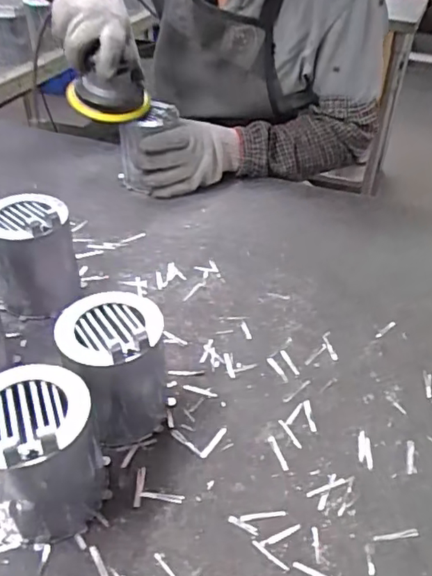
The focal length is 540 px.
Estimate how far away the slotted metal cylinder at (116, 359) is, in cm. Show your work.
Edge pixels: (110, 291), (109, 447)
Physical size ≈ 14.2 cm
Size in the image = √((110 − 109)² + (447 − 291)²) = 156 px
Depth = focal length × physical size / size in the image = 540 × 14.2 / 156 = 49.2 cm
